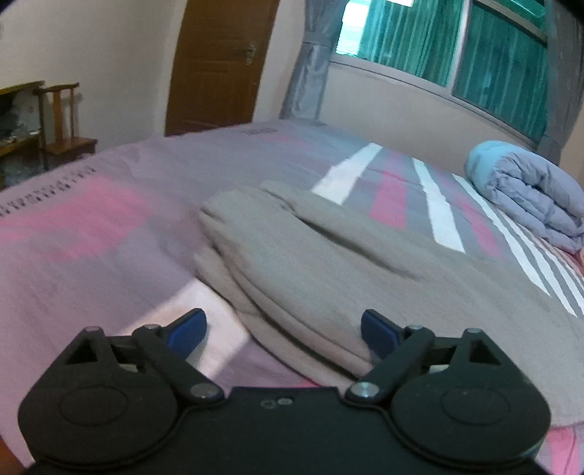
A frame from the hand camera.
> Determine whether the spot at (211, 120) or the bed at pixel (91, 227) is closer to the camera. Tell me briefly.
Pretty sure it's the bed at pixel (91, 227).
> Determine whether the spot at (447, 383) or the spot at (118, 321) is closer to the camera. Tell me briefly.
Pretty sure it's the spot at (447, 383).
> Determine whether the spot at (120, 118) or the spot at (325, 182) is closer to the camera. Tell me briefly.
Pretty sure it's the spot at (325, 182).
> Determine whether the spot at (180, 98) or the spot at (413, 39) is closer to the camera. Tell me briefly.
Pretty sure it's the spot at (413, 39).
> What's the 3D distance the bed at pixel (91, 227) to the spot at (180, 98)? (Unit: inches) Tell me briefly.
Somewhere around 84.1 in.
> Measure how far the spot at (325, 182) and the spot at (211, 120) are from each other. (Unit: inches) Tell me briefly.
That's roughly 69.8 in.
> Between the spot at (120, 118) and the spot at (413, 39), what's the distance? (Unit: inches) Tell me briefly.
~84.9 in
